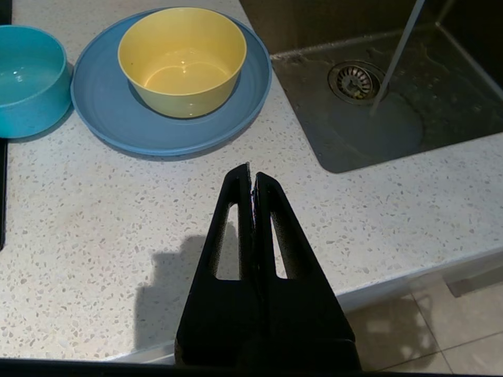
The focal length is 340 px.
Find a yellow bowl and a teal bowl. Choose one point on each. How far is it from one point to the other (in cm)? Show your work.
Yellow bowl: pixel (183, 59), depth ≈ 36.4 cm
Teal bowl: pixel (1, 80), depth ≈ 35.3 cm
Offset in the image plane ≈ 19.2 cm
Depth offset = 36.4 - 35.3 = 1.1 cm
Distance = sqrt(offset in the image plane^2 + depth offset^2) = sqrt(19.2^2 + 1.1^2) = 19.2 cm
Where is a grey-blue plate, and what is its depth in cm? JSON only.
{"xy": [110, 112], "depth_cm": 33.0}
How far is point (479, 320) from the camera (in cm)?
103.7
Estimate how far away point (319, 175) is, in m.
0.310
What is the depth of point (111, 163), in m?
0.318
